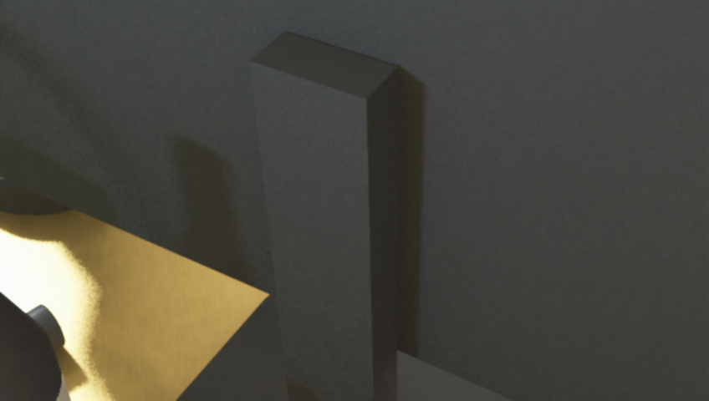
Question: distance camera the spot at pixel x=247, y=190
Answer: 0.510 m.

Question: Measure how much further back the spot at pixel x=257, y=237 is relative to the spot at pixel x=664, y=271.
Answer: Depth difference is 0.132 m.

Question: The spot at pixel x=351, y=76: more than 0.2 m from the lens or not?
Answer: Yep

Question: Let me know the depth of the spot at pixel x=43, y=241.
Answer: Close to 0.740 m.

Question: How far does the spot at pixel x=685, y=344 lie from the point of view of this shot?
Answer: Roughly 0.416 m.

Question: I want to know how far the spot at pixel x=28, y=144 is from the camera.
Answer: The camera is 0.596 m from the spot at pixel x=28, y=144.

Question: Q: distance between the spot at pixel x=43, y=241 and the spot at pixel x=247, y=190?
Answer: 0.291 m or so.

